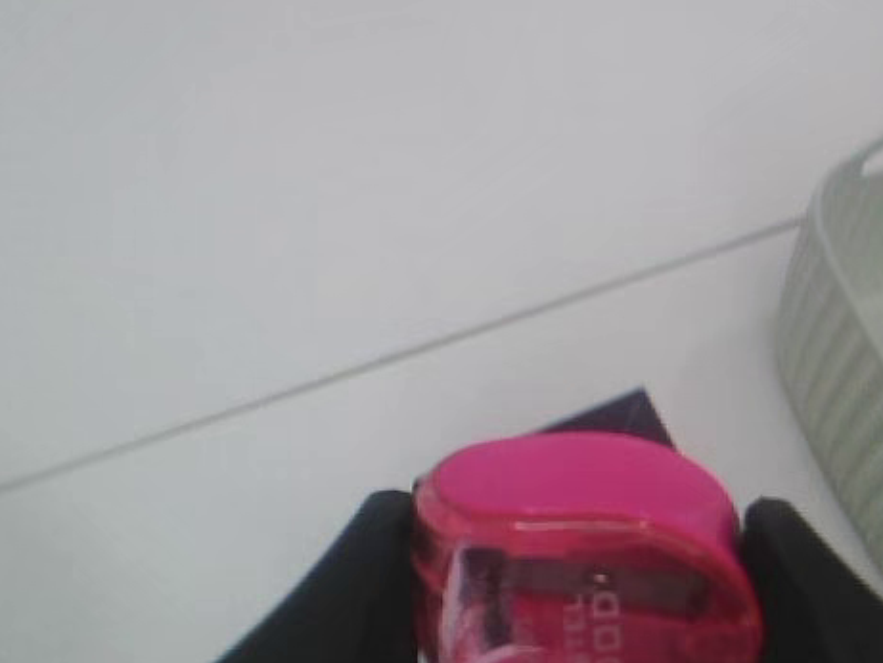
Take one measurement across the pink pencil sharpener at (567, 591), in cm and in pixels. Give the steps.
Actual size ≈ 3.8 cm
Edges: (423, 652), (736, 521)
Size in pixels = √((736 - 423)² + (652 - 521)²) = 339 px
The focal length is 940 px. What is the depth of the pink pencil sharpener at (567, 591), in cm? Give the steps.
Depth = focal length × actual size / size in pixels = 940 × 3.8 / 339 = 10.5 cm
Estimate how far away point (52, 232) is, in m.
0.381
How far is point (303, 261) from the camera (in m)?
0.389
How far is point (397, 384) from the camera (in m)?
0.366
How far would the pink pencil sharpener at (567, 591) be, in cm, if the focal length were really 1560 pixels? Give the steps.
Depth = focal length × actual size / size in pixels = 1560 × 3.8 / 339 = 17.5 cm
